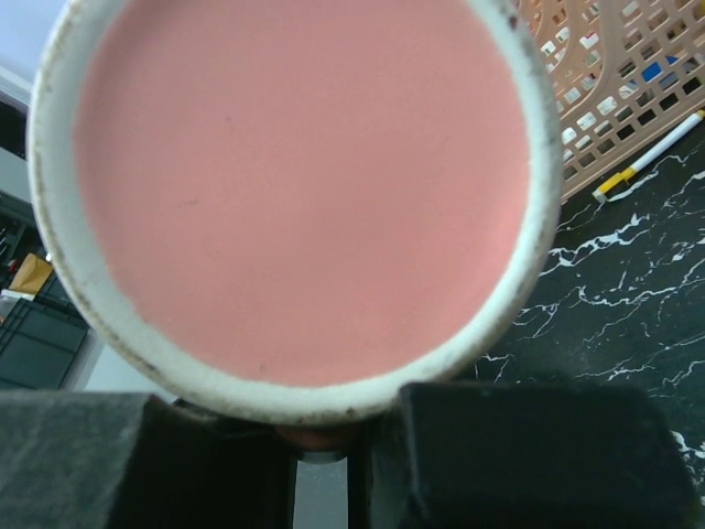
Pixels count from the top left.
1. Range to the point at (x=544, y=283)?
44.6 cm
2. Quick one: depth of the point at (x=552, y=39)?
51.2 cm
3. How far does the camera sit from the point at (x=516, y=31)?
7.3 cm
